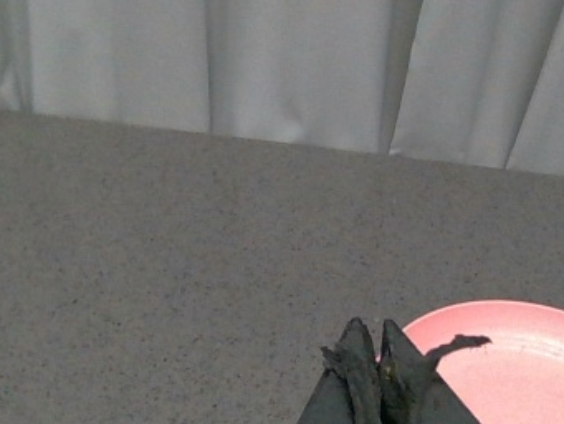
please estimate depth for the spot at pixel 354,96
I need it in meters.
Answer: 0.691 m
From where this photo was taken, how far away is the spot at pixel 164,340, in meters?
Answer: 0.478 m
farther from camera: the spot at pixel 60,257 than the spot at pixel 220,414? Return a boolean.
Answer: true
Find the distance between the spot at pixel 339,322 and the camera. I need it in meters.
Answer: 0.498 m
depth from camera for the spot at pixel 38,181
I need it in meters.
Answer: 0.646 m
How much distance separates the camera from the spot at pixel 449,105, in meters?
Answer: 0.675 m
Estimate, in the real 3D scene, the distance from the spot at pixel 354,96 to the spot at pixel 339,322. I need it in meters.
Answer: 0.282 m
